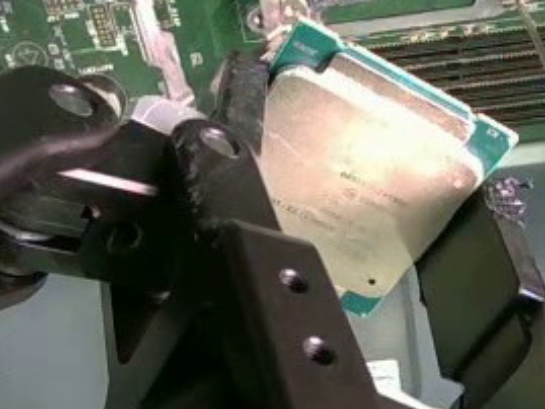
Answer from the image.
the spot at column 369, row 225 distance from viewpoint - 15.1cm
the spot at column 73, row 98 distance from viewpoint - 10.8cm
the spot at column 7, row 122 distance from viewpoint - 9.8cm
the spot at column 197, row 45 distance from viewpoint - 28.5cm
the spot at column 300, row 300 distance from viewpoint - 8.8cm
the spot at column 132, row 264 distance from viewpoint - 11.6cm
